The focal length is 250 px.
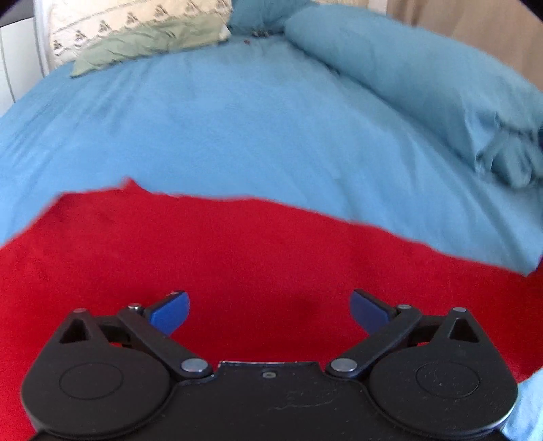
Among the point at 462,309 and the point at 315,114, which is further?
the point at 315,114

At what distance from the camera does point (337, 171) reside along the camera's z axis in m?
0.26

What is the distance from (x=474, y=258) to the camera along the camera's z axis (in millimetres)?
198

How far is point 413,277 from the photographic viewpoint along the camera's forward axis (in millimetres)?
177

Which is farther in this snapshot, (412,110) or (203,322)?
(412,110)

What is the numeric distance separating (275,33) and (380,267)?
1142 millimetres

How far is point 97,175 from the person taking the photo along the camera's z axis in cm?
24.9

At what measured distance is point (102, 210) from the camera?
20.7cm

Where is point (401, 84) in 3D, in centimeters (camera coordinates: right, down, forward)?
(23.4, -26.4, 33.7)

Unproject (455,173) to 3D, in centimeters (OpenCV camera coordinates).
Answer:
(25.9, -8.5, 27.2)

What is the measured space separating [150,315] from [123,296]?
8.2cm

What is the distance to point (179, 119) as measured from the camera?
330 mm

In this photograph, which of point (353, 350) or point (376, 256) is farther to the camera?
point (376, 256)

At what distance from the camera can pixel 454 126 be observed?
26.8 centimetres

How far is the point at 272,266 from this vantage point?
6.97 inches

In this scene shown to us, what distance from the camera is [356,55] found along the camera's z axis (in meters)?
0.42

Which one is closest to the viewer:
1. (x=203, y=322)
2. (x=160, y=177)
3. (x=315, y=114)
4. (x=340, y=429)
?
(x=340, y=429)

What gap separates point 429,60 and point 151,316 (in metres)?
0.49

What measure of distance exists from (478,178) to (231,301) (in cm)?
37.2

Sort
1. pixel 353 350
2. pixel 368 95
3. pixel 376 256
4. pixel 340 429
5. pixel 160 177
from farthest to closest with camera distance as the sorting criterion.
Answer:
1. pixel 368 95
2. pixel 160 177
3. pixel 376 256
4. pixel 353 350
5. pixel 340 429

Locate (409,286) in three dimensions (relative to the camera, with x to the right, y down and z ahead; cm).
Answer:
(11.0, 3.9, 17.2)

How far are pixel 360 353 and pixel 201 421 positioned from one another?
4.8 cm

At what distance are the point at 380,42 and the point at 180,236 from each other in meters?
0.51
